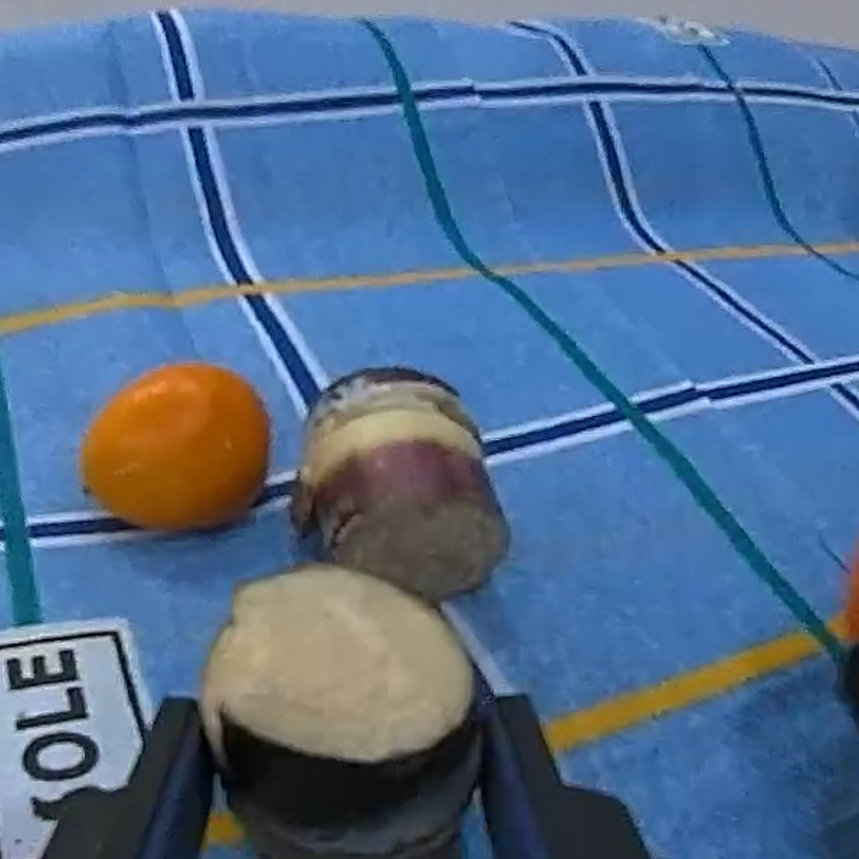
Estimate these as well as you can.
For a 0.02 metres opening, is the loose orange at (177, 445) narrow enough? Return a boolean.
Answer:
False
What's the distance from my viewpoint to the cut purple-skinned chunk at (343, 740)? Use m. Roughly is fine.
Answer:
Roughly 0.10 metres
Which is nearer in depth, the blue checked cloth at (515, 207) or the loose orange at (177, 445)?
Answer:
The loose orange
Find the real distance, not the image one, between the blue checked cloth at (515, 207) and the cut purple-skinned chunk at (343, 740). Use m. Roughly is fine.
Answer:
Roughly 0.25 metres
